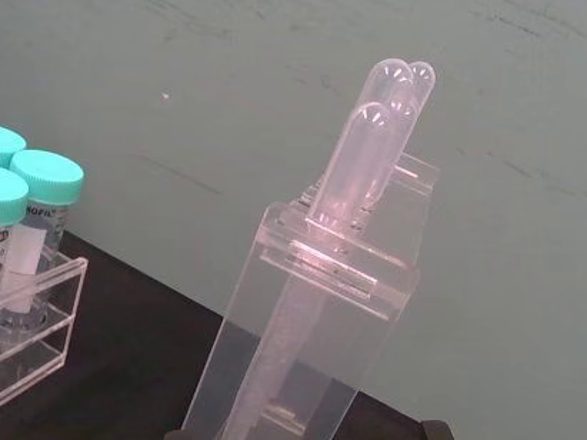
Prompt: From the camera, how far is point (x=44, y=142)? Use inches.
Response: Its depth is about 31.2 inches.

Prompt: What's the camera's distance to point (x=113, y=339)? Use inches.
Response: Maybe 14.6 inches.

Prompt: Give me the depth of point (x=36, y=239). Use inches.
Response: Depth: 11.0 inches.

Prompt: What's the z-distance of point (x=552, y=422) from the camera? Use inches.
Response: Depth: 26.8 inches.

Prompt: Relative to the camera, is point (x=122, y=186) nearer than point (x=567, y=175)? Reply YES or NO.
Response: NO

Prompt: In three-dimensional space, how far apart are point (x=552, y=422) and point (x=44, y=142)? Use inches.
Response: roughly 30.2 inches

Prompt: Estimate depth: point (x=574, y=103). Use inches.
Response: The depth is 22.5 inches.

